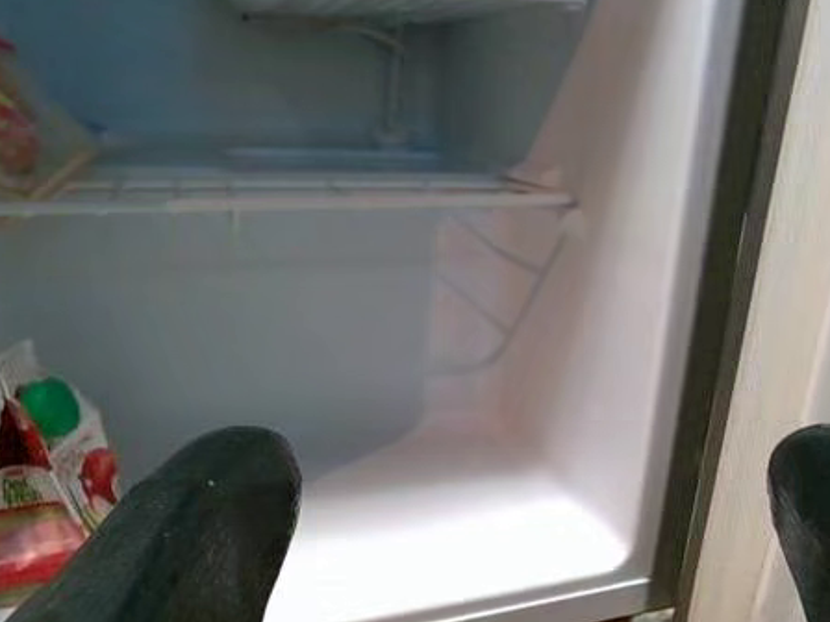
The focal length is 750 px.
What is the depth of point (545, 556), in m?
0.408
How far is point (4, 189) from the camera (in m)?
0.341
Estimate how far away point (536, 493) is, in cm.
46.5
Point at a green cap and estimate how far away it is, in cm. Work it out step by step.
Position in the image: (50, 400)
Edge pixels: (37, 381), (68, 431)
Apparent size = sqrt((68 - 37)^2 + (431 - 381)^2) = 59 px
True size: about 2.7 cm
Depth = focal length * true size / apparent size = 750 * 2.7 / 59 = 34.3 cm
